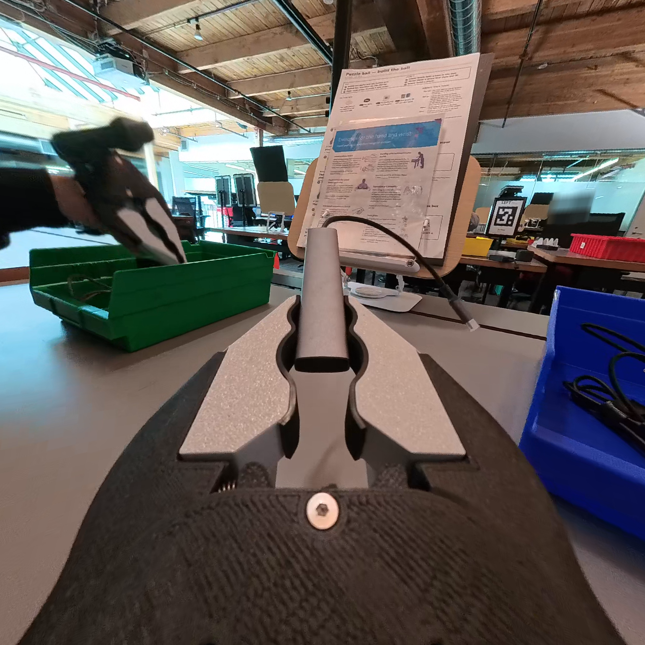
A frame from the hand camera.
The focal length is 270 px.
[request] Am I right that the spot at (353, 361) is closer to the camera than the spot at (309, 28), or not?
(a) Yes
(b) No
[reply] (a)
[request] Compared with the spot at (570, 20), is the spot at (86, 454) closer to the camera?
(a) Yes
(b) No
[reply] (a)
[request] Say how far the spot at (377, 189) is from the spot at (86, 454).
(a) 904 millimeters
(b) 345 millimeters
(c) 1462 millimeters
(d) 559 millimeters
[reply] (d)
[request] What's the camera's distance to the spot at (377, 189)?
(a) 909 millimeters
(b) 526 millimeters
[reply] (b)
[request] Please tell me the depth of the spot at (323, 467) as seen from the camera.
(a) 51 millimeters
(b) 199 millimeters
(c) 80 millimeters
(d) 126 millimeters
[reply] (b)
[request] The spot at (570, 20) is how far from the spot at (309, 28)?
(a) 3390 millimeters
(b) 6296 millimeters
[reply] (a)
